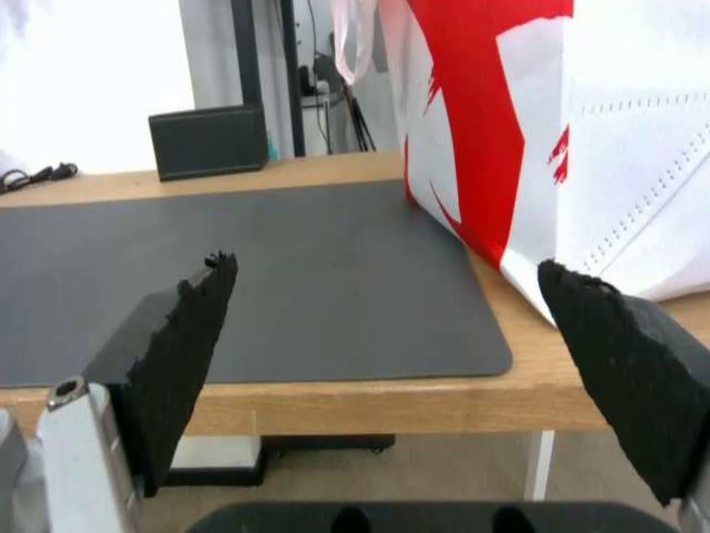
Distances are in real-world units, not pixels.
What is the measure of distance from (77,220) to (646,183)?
2.058ft

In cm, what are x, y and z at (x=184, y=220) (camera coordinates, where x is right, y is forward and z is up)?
(-22.0, 45.5, 4.1)

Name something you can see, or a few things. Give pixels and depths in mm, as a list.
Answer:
- black rectangular box (208, 141): 699 mm

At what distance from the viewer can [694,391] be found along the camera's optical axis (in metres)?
0.073

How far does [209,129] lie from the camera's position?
69.5 centimetres

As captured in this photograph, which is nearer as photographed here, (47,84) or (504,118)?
(504,118)

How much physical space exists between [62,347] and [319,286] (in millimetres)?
181

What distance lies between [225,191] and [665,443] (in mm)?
566

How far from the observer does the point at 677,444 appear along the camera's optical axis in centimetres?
7.5

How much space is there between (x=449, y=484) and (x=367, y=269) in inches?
39.41

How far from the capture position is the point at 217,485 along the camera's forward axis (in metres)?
1.158

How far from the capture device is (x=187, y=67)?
0.812 meters

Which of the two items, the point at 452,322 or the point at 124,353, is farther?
the point at 452,322

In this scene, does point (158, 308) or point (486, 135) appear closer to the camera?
point (158, 308)

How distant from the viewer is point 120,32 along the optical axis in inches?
31.27

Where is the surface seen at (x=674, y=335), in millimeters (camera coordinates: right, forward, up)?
(72, 80, -12)

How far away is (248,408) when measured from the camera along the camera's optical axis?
185 mm

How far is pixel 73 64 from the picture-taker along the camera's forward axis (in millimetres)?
817
